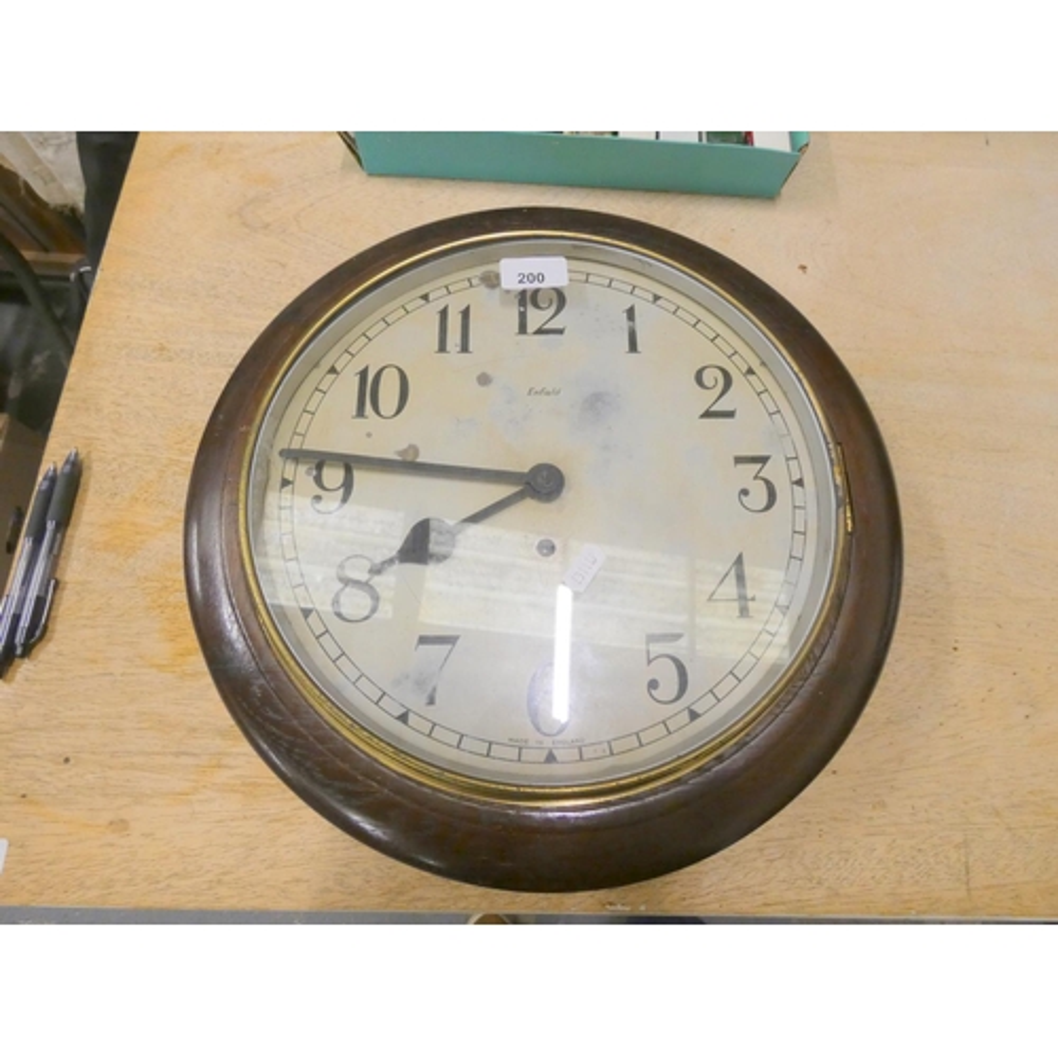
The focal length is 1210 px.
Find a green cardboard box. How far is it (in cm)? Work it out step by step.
Position in the image: (578, 161)
Opposite edges: (345, 140), (794, 166)
Size in the image = sqrt((794 - 345)^2 + (166 - 140)^2) = 450 px
Physical size ≈ 28.4 cm
Depth = focal length * physical size / size in the image = 1210 * 28.4 / 450 = 76.4 cm
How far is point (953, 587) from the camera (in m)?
0.693
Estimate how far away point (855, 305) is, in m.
0.759
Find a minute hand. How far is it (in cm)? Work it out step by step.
Position in the image: (413, 466)
Opposite edges: (280, 451), (527, 479)
Size in the image = sqrt((527 - 280)^2 + (479 - 451)^2) = 249 px
Physical size ≈ 13.3 cm
Depth = focal length * physical size / size in the image = 1210 * 13.3 / 249 = 64.6 cm
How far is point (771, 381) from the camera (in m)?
0.666
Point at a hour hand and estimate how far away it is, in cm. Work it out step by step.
Position in the image: (445, 534)
Opposite edges: (371, 572), (563, 475)
Size in the image = sqrt((563 - 371)^2 + (572 - 475)^2) = 215 px
Physical size ≈ 11.3 cm
Depth = focal length * physical size / size in the image = 1210 * 11.3 / 215 = 63.6 cm
